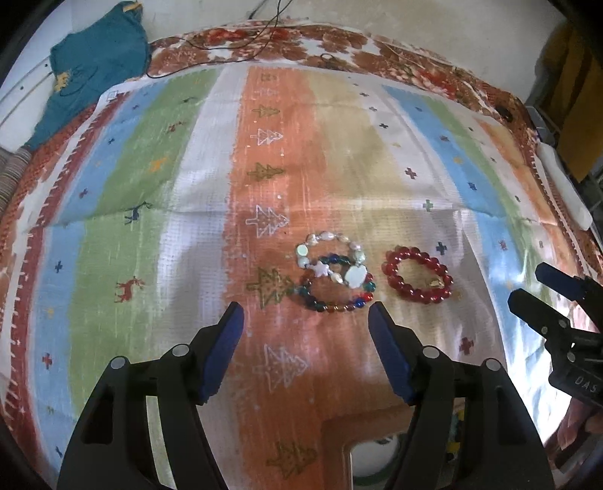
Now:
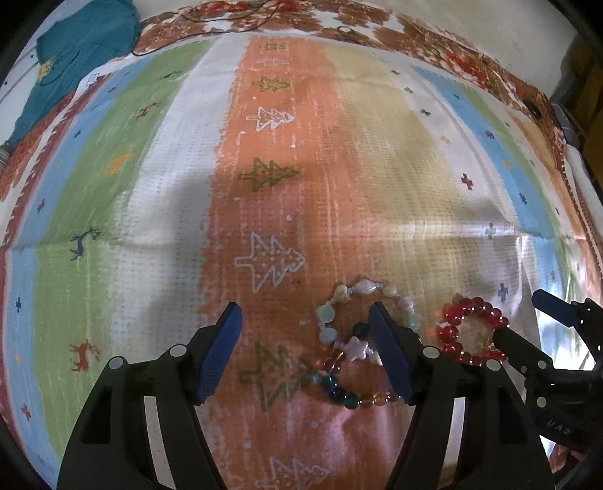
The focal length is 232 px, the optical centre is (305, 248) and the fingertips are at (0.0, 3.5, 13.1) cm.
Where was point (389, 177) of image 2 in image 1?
[346, 172]
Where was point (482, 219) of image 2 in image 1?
[420, 197]
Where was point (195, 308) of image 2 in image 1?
[220, 247]
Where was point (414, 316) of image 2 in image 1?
[360, 253]
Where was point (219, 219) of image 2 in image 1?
[236, 197]
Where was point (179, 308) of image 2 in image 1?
[209, 248]
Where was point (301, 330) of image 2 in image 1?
[287, 261]
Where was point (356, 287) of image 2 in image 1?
[321, 236]
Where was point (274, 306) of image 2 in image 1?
[269, 246]
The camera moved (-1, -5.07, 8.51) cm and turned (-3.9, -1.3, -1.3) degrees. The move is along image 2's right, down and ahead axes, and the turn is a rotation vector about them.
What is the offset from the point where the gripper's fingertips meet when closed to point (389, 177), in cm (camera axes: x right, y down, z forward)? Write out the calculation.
Match in image 1: (346, 172)
Lens distortion: too large to triangulate
Depth ≈ 17.1 cm
Right of the camera ≈ 6.7 cm
Down from the camera ≈ -5.7 cm
From the fingertips = (right, down, depth) − fingertips = (6.7, -5.7, 17.1) − (0.0, 3.5, 13.1) = (6.7, -9.2, 4.0) cm
Would the fingertips close on that exact spot? no
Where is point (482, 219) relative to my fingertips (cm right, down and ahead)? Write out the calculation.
Match in image 1: (420, 197)
Lens distortion: too large to triangulate
Depth ≈ 16.7 cm
Right of the camera ≈ 16.3 cm
Down from the camera ≈ -2.7 cm
From the fingertips = (right, down, depth) − fingertips = (16.3, -2.7, 16.7) − (0.0, 3.5, 13.1) = (16.3, -6.2, 3.6) cm
Would the fingertips close on that exact spot? no
